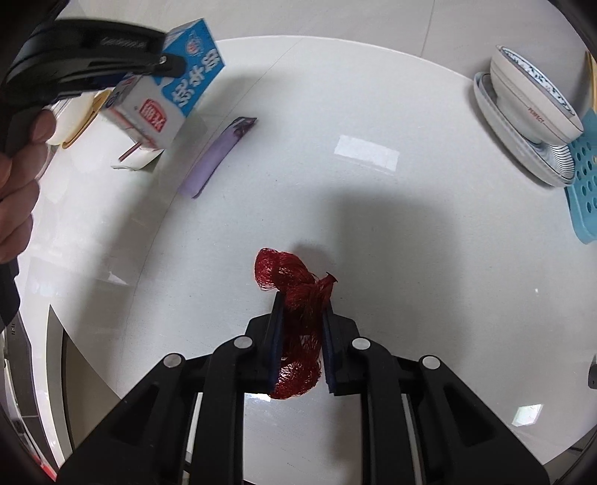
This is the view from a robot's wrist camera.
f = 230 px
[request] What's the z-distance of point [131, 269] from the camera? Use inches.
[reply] 6.7 inches
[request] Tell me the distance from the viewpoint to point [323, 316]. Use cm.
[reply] 9.5 centimetres
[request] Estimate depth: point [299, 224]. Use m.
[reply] 0.168 metres
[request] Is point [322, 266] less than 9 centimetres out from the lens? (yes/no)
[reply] no
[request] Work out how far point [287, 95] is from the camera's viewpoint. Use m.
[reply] 0.215 metres
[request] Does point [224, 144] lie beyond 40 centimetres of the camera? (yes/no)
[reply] no
